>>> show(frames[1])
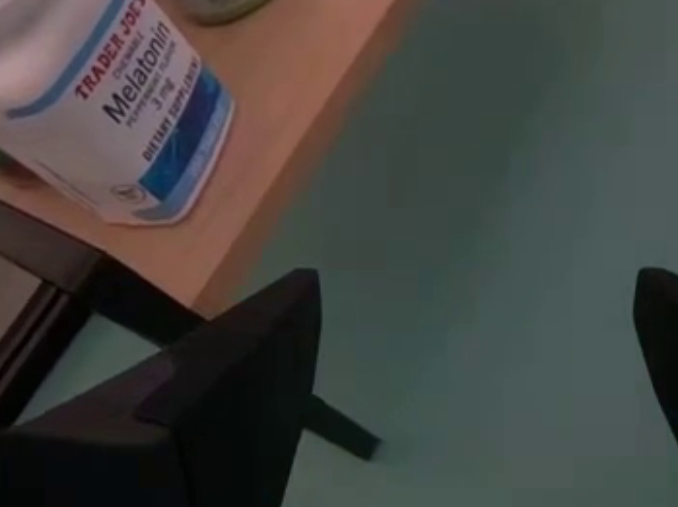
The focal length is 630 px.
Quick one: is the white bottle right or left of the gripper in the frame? left
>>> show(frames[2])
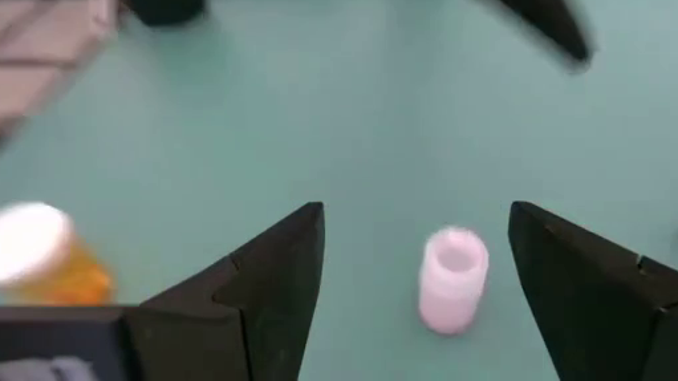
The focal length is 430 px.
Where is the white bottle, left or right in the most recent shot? right
